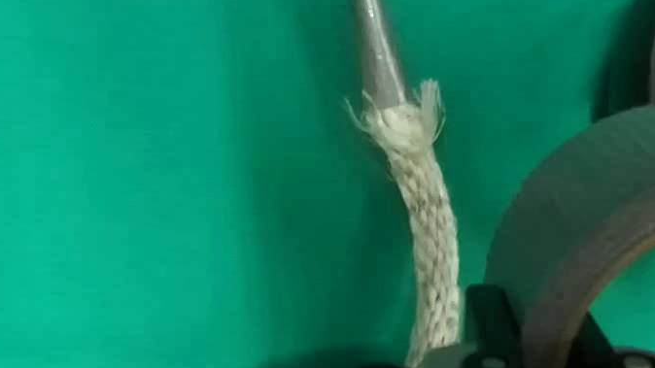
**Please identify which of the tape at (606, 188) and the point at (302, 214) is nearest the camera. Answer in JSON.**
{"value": "tape at (606, 188)"}

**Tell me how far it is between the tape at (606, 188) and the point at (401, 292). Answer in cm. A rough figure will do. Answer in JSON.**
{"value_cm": 19}

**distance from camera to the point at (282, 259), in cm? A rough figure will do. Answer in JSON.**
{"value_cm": 31}

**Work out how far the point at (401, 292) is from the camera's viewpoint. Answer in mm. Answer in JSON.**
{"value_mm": 313}

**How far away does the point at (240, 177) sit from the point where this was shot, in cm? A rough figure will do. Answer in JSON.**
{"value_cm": 30}

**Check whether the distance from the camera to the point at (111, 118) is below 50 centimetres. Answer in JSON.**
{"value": true}

